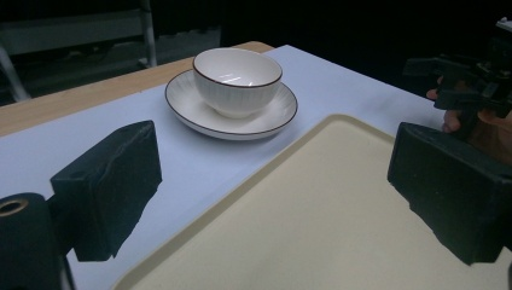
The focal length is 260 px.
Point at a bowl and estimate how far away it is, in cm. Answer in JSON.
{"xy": [237, 74], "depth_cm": 38.3}
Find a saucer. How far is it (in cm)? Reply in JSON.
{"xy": [283, 110], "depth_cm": 37.4}
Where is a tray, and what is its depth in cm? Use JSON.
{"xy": [315, 227], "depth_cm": 24.9}
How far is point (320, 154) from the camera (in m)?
0.335
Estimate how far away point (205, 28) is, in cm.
248.9
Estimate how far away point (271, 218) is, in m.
0.250
